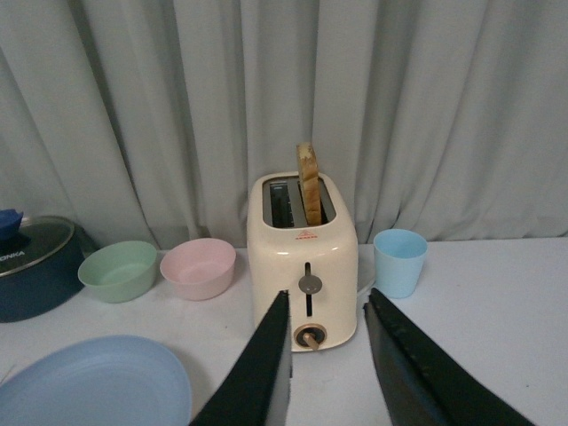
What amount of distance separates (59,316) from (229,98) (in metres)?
0.41

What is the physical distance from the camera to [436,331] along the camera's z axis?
0.47 meters

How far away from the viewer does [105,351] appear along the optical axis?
43.9cm

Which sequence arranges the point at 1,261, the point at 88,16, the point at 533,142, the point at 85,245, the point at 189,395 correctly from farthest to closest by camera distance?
1. the point at 85,245
2. the point at 533,142
3. the point at 1,261
4. the point at 88,16
5. the point at 189,395

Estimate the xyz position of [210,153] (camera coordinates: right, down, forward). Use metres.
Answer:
(-0.108, -0.094, 0.519)

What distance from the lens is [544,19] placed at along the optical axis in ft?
1.41

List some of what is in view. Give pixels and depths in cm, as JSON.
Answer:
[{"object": "blue plate", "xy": [89, 382], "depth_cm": 41.3}]

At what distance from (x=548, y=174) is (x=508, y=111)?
0.14 metres

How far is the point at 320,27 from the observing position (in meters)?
0.43

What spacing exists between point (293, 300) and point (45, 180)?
17.72 inches

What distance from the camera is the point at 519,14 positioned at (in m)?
0.43

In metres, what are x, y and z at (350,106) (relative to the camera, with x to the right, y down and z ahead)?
(0.089, -0.150, 0.475)

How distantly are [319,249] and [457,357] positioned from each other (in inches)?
9.07

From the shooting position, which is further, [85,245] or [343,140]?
[85,245]

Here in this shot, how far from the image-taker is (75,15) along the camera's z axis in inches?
17.33

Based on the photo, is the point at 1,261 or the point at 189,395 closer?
the point at 189,395

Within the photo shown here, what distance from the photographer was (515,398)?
1.257ft

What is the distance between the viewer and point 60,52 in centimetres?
44.1
